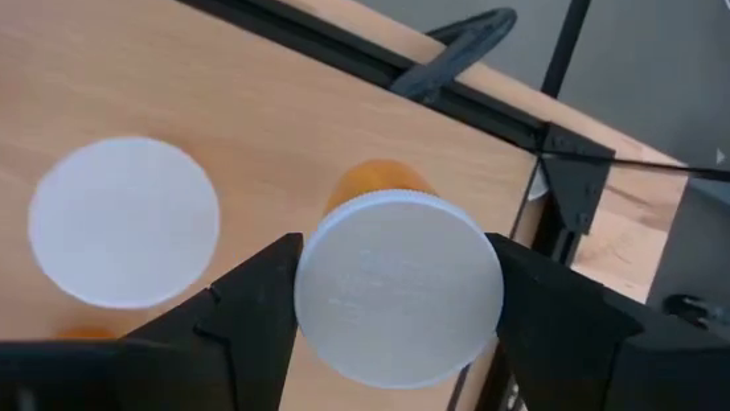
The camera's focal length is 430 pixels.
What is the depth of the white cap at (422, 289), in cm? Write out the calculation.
Real size ≈ 4.4 cm
Edges: (295, 289), (503, 289)
Apparent size = 503 - 295 = 208 px
Distance = focal length * real size / apparent size = 430 * 4.4 / 208 = 9.1 cm
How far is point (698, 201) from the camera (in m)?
1.527
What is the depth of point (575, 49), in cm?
133.8
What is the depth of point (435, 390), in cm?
23.3
